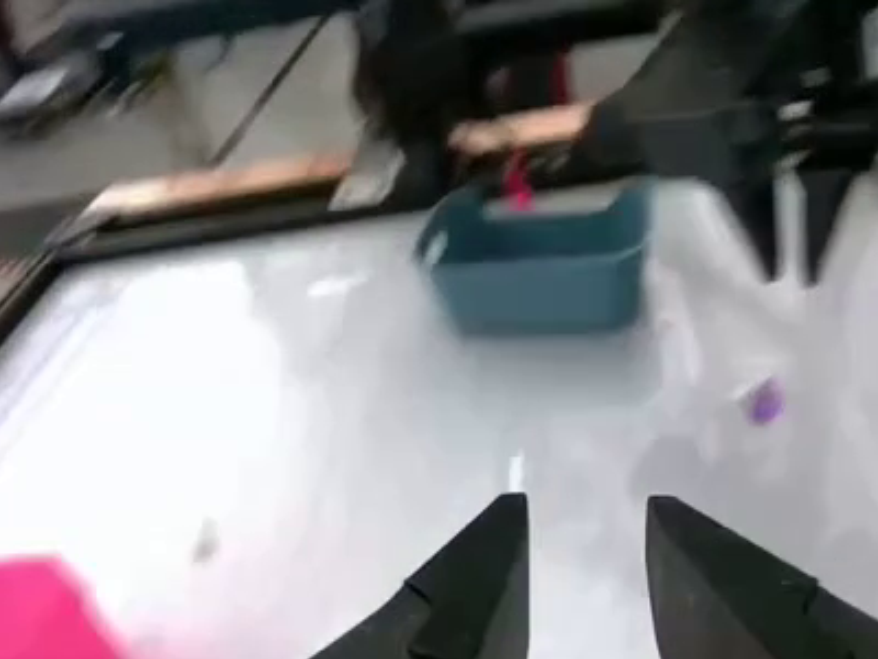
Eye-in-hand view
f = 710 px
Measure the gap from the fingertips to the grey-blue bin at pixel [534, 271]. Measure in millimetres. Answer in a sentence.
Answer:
The distance from the fingertips to the grey-blue bin at pixel [534, 271] is 336 millimetres.
